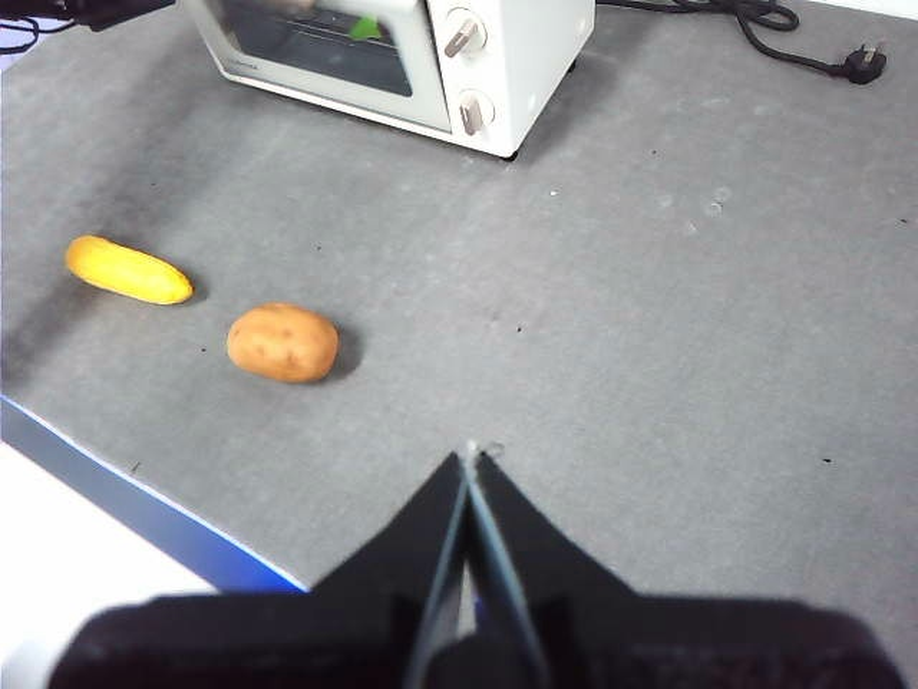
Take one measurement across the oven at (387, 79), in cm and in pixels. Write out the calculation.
Physical size ≈ 36.8 cm
Endpoints: (228, 79), (561, 79)
Size in pixels = 561 - 228 = 333 px
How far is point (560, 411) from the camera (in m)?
0.507
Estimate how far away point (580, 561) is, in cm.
8.7
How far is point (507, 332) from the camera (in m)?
0.548
